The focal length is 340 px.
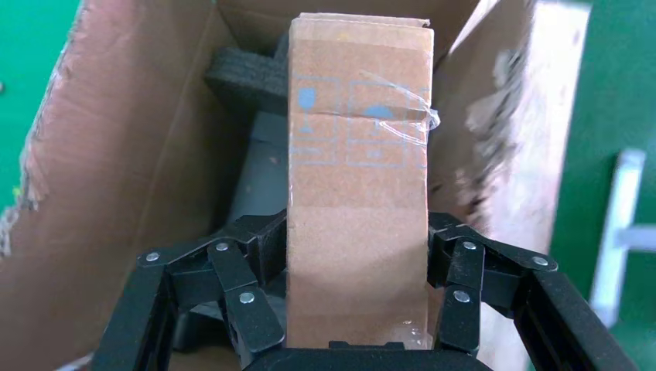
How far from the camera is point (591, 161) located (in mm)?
482

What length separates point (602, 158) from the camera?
0.482 m

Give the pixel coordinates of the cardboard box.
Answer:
(358,192)

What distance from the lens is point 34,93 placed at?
474 mm

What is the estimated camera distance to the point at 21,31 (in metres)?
0.480

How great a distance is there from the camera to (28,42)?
0.479 meters

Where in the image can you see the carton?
(116, 178)
